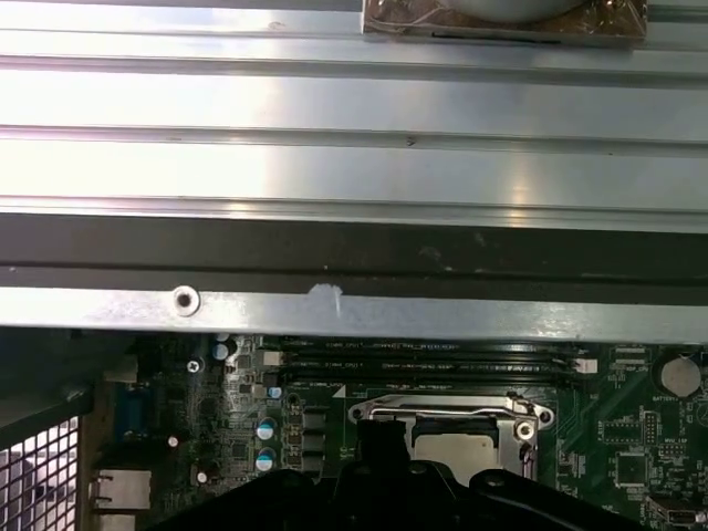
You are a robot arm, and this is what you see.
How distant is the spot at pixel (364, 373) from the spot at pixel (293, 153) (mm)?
127 mm
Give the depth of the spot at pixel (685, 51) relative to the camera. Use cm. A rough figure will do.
25 cm
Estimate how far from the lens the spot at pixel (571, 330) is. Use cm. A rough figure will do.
7 cm
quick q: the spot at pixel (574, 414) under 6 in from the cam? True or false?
false
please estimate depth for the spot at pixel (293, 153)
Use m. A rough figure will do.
0.25 m
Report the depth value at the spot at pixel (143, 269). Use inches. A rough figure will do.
3 in
